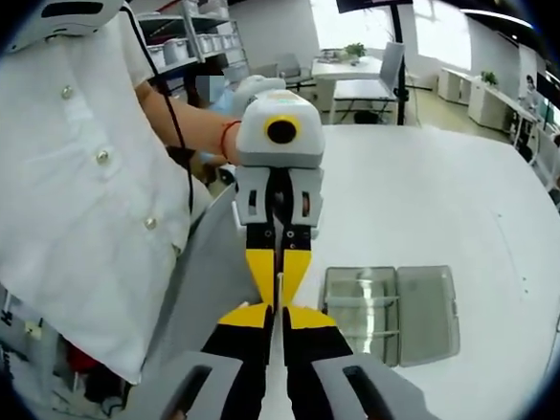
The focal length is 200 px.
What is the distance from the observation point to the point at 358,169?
52.8cm

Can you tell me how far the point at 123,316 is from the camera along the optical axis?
133 mm

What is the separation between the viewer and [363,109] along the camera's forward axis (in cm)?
196.6

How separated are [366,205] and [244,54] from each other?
11.786 ft

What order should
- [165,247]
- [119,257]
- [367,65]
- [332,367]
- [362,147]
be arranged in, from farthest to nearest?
1. [367,65]
2. [362,147]
3. [165,247]
4. [119,257]
5. [332,367]

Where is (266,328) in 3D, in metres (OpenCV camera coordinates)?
(-0.006, 0.055, 0.082)

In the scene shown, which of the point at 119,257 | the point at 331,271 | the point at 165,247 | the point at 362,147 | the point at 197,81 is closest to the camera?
the point at 119,257

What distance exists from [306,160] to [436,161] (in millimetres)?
583

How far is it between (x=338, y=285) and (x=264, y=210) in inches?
9.31

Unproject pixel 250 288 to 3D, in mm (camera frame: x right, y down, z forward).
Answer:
(-51, 136, 330)

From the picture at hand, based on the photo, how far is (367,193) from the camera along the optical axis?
46.1cm

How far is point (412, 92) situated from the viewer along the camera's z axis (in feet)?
10.398

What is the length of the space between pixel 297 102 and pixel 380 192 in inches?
15.45

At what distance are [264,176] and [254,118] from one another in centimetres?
5.6

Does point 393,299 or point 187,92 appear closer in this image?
point 393,299

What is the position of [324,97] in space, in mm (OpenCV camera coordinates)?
(686, -1721, 2689)

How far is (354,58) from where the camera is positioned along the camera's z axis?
222.6cm

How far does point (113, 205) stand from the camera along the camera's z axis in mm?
141

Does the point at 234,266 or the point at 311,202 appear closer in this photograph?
the point at 311,202

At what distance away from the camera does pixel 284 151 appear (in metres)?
0.168

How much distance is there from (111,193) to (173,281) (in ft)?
0.474

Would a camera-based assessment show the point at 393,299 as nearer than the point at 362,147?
Yes

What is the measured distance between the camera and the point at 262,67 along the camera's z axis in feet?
7.248
